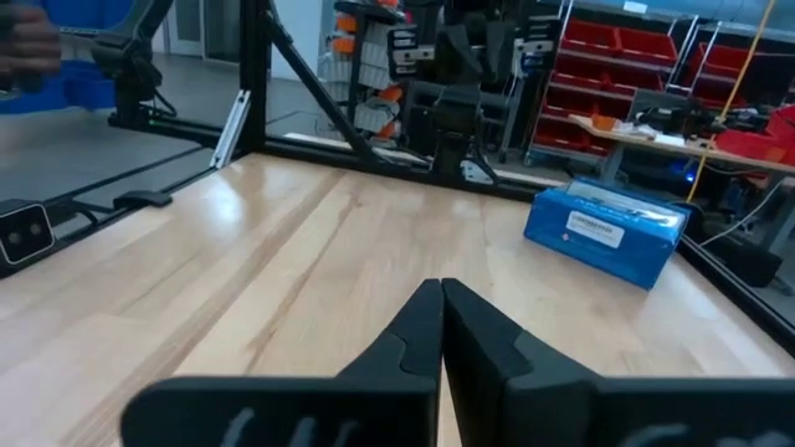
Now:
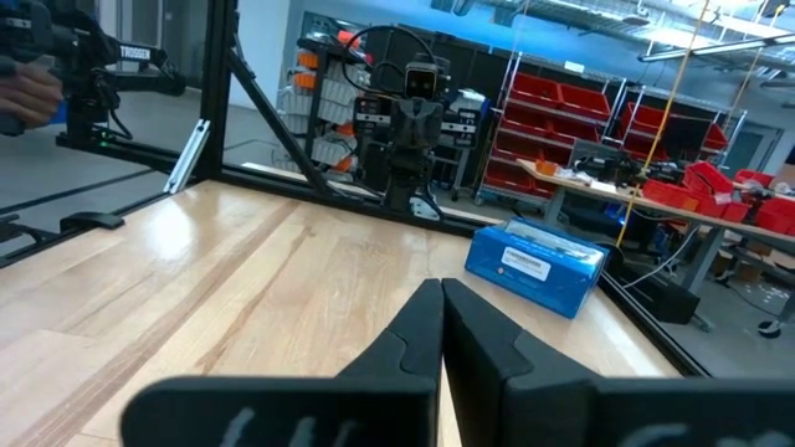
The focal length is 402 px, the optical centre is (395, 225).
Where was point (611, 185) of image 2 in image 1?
[679, 138]
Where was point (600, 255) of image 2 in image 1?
[681, 217]
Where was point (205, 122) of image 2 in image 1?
[246, 92]
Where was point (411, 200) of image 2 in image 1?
[462, 163]
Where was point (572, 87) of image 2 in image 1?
[631, 31]
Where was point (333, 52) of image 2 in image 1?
[371, 13]
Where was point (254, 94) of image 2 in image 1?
[292, 60]
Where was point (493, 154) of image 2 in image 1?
[543, 112]
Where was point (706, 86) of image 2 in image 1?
out of view
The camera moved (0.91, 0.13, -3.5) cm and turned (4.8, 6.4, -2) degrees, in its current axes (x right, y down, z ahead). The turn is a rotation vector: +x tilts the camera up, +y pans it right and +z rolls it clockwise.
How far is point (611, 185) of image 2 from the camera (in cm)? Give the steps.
Same point in image 1: (679, 138)
Lens distortion: small
With the camera's turn undone = (679, 138) rotated by (-4.8, -6.4, 2) degrees = (615, 186)
Disparity in x = 615 - 611 = 4 px, too small to triangulate
Depth ≈ 246.0 cm
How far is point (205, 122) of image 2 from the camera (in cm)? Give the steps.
Same point in image 1: (246, 92)
Lens distortion: small
With the camera's turn undone = (246, 92) rotated by (-4.8, -6.4, 2) degrees = (201, 117)
Disparity in y = 117 - 122 = -5 px, too small to triangulate
Depth ≈ 68.7 cm
